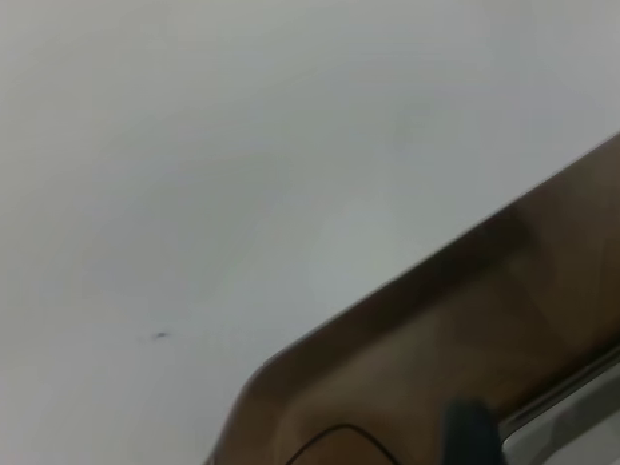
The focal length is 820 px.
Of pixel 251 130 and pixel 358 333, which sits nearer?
pixel 251 130

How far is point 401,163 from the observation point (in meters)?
0.34

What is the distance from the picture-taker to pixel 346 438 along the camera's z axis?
1.19m

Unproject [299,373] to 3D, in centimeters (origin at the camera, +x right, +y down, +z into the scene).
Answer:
(-1.5, 21.0, 121.0)

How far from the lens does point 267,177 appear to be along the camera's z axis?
0.34 m

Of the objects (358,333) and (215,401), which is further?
(358,333)

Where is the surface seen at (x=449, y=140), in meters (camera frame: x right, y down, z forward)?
(0.059, -0.038, 0.342)

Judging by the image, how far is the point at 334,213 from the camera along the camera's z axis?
0.34m

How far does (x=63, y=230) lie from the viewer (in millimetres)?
333

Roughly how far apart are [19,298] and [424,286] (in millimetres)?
970

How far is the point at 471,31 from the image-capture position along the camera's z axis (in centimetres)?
35.6

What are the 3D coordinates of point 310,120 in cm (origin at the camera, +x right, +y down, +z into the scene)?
(0.0, -4.7, 34.4)

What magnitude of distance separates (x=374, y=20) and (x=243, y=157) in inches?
3.24

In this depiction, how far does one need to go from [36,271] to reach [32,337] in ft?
0.08

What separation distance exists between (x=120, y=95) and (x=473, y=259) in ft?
3.23

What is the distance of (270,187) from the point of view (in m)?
0.34

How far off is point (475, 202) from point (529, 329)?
954 millimetres

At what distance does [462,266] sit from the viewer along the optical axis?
1262 mm

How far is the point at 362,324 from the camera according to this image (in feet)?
4.05

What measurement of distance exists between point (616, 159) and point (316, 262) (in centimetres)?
111.8

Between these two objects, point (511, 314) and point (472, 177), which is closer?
point (472, 177)
